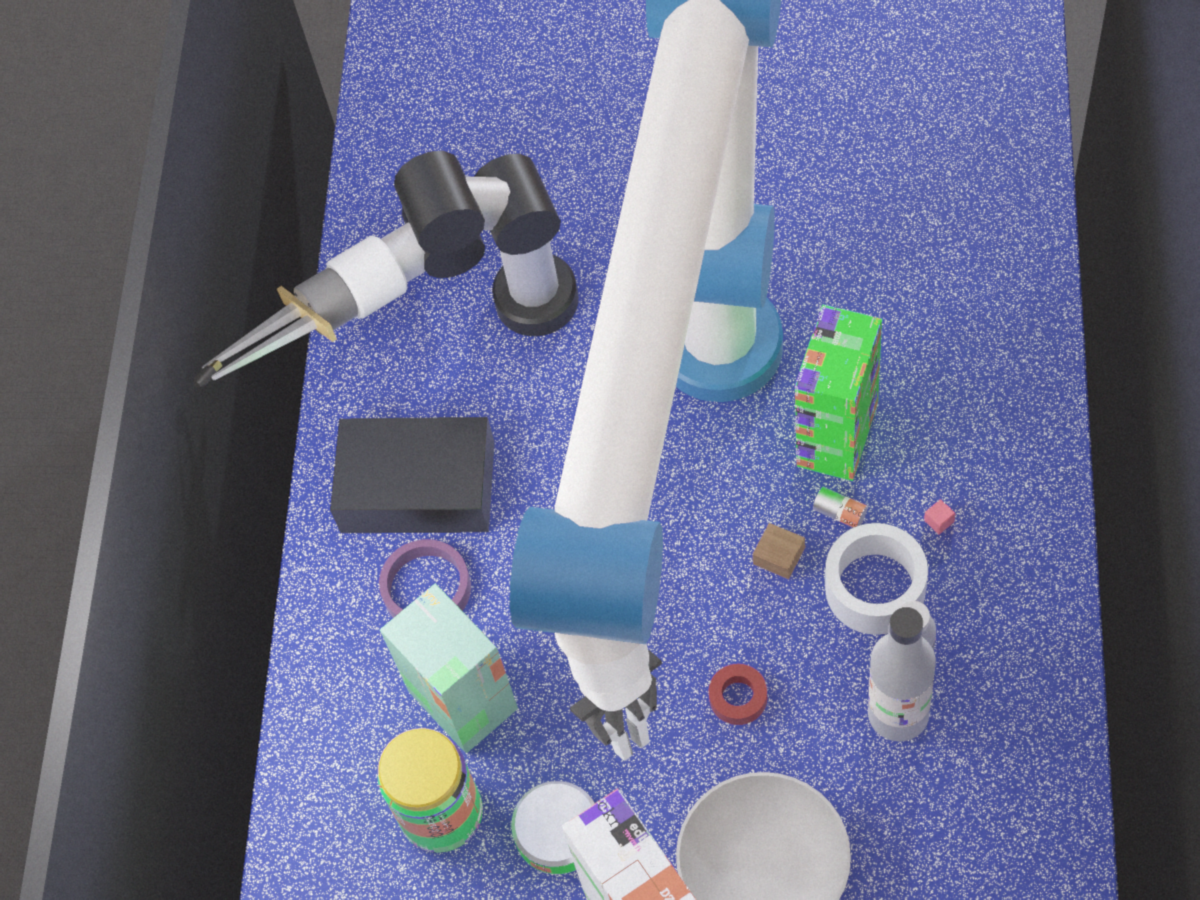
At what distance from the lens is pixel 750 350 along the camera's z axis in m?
2.34

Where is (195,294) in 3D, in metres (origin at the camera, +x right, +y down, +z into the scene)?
(-0.435, -0.167, 2.370)

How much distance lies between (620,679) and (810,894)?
346 millimetres

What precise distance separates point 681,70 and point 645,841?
670mm

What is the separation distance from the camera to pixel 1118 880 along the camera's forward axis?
261.2 cm

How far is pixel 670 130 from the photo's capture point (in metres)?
1.93

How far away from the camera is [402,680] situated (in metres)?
2.24

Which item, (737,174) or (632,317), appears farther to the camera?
(737,174)

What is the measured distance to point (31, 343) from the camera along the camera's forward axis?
3312 millimetres

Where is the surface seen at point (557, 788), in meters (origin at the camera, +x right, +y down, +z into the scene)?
(-0.041, 0.328, 2.138)

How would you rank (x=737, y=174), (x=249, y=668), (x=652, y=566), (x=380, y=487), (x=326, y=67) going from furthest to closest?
1. (x=326, y=67)
2. (x=249, y=668)
3. (x=380, y=487)
4. (x=737, y=174)
5. (x=652, y=566)

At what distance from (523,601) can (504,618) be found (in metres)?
0.44

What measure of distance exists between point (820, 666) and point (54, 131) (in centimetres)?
182.6

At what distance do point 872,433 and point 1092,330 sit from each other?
66.7 centimetres

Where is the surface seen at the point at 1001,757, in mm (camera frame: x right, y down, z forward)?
(391, 300, 2149)

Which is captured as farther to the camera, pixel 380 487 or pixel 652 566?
pixel 380 487

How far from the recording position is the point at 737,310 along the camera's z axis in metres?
2.25

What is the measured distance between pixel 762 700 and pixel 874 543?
0.20m

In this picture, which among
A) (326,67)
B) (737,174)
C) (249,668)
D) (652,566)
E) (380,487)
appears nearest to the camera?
(652,566)

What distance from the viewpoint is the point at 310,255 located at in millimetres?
2902

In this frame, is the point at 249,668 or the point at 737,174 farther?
the point at 249,668

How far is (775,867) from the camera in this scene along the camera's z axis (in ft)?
6.94

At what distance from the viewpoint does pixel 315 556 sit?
7.595 feet
